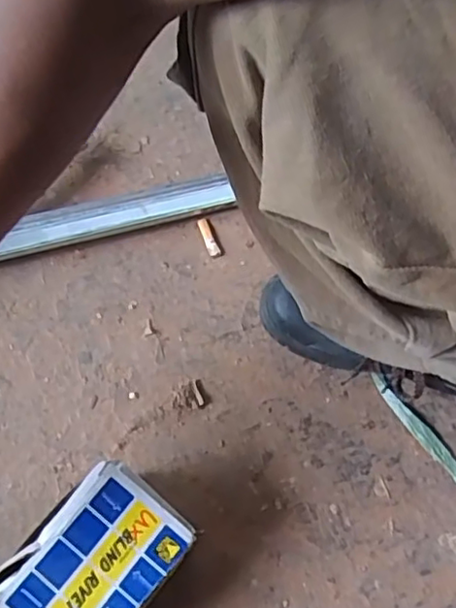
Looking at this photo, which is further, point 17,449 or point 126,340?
point 126,340

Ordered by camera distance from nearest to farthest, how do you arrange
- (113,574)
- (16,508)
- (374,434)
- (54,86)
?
(54,86)
(113,574)
(16,508)
(374,434)

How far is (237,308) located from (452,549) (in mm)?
285

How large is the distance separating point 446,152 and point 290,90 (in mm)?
71

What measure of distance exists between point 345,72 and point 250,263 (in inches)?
16.03

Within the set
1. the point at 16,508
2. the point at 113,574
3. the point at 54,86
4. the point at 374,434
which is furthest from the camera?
the point at 374,434

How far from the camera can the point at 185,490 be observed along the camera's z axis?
0.542 meters

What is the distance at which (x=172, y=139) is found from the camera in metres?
0.711

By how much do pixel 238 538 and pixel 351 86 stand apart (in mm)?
399

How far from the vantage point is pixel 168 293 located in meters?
0.630

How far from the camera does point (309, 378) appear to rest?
23.56 inches

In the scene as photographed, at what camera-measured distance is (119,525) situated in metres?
0.444

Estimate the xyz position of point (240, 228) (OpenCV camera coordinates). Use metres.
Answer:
(0.011, -0.079, 0.663)

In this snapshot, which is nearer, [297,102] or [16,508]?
[297,102]

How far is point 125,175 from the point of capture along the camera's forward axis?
0.677 metres

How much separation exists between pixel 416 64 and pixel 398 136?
0.028 metres

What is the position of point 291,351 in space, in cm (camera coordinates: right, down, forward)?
(5.9, 4.6, 60.4)

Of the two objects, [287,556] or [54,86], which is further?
[287,556]

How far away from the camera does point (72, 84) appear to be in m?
0.253

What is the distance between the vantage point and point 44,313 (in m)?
0.610

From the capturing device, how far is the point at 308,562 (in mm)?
524

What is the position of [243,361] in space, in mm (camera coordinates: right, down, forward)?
(13, 55, 604)

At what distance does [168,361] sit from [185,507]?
13.6 cm
